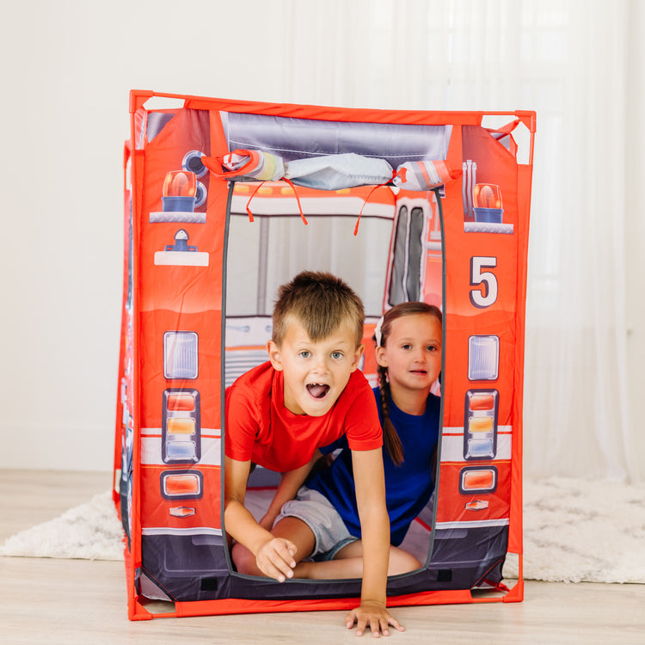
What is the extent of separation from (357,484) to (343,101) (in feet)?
5.38

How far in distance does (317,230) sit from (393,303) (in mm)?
391

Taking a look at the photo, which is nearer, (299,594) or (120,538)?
(299,594)

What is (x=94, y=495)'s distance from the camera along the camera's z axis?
237cm

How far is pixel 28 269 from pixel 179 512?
67.9 inches

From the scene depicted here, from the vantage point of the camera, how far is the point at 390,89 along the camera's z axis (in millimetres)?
2650

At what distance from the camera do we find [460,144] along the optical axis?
1.53 meters

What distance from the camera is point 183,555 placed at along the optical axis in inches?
57.4

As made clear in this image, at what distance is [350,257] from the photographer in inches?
98.3

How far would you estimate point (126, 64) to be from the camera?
8.93ft

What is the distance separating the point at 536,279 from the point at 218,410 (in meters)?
1.68

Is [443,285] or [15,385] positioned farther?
[15,385]

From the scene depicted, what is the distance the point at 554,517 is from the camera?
222cm

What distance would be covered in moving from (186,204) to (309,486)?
2.87ft

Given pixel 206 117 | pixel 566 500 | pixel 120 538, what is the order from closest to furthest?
pixel 206 117 < pixel 120 538 < pixel 566 500

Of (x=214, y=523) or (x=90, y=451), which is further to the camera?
(x=90, y=451)

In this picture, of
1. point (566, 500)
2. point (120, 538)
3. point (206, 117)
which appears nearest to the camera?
point (206, 117)

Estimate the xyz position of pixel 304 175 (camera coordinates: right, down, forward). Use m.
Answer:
(-0.04, -0.31, 1.46)

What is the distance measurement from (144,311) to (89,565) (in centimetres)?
77

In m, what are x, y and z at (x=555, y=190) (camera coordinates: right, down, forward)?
(0.91, -0.52, 2.69)

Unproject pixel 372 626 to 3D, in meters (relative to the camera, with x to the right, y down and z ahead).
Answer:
(0.10, 0.61, 1.39)

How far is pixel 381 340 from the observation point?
6.35 feet

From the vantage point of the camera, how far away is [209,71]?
2.73 m
